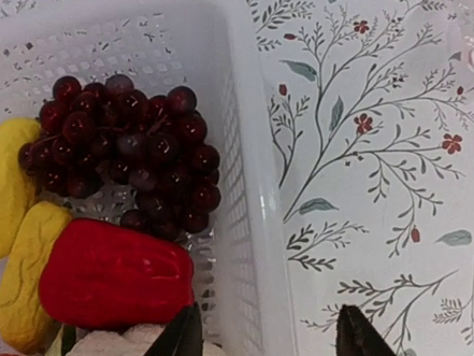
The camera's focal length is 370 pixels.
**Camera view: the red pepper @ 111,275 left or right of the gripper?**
Left.

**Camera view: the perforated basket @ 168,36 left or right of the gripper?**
Left.

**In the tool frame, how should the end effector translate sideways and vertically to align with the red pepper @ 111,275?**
3.4 inches left, 2.3 inches down.

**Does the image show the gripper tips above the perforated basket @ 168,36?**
No.

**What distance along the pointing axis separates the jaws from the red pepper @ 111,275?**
Around 2.5 inches.

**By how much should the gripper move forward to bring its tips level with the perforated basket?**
Around 6.0 inches.

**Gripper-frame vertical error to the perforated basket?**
2.0 inches up.

